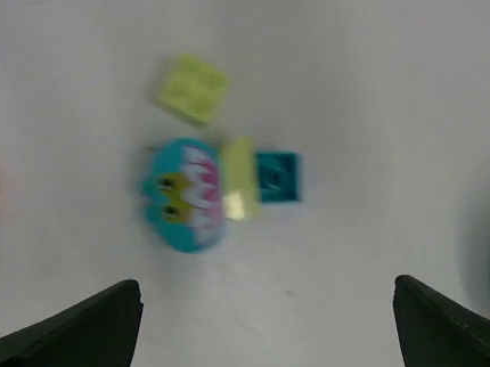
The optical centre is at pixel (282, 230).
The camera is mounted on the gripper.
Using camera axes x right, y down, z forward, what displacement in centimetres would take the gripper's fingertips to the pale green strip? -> (-2.1, -4.8, 10.9)
